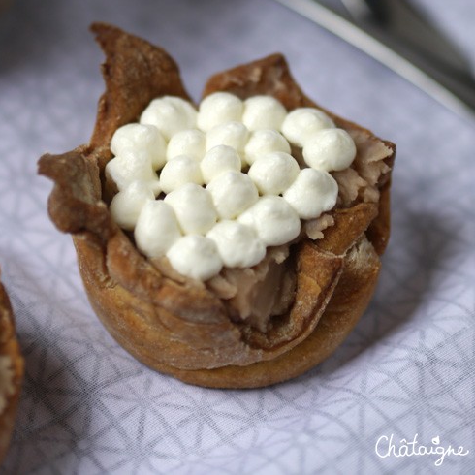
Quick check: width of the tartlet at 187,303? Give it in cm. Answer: 6.3
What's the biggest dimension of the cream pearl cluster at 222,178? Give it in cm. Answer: 4.9
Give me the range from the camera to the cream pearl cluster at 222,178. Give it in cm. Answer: 30.7
